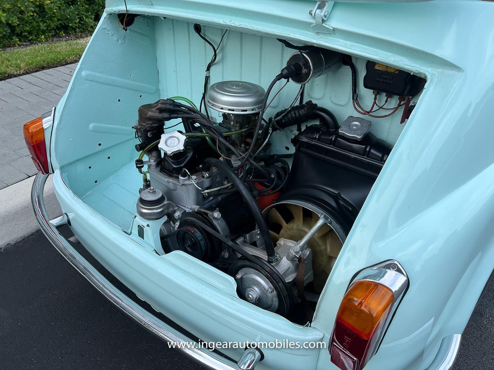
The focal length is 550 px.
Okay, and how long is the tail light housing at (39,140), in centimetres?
16.1 centimetres end to end.

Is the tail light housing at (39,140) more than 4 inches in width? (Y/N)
N.

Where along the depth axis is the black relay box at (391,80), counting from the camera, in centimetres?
Around 135.2 centimetres.

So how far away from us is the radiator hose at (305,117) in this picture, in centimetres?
It's about 155.9 centimetres away.

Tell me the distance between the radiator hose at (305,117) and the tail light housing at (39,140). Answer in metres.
Somewhere around 0.783 metres.

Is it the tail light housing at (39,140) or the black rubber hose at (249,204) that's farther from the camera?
the tail light housing

